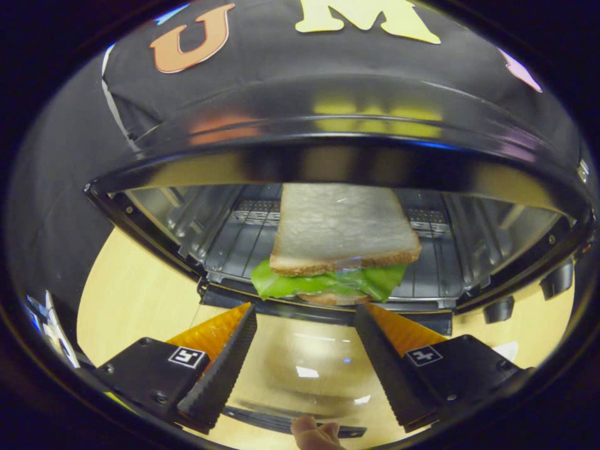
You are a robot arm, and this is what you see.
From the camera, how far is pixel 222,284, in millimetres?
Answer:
195 mm
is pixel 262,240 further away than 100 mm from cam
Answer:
Yes
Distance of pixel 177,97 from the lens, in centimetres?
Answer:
33.4 cm
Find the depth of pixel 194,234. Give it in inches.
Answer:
6.9 in
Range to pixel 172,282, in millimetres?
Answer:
229 mm
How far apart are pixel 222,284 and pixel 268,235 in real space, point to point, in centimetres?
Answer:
8.0 cm
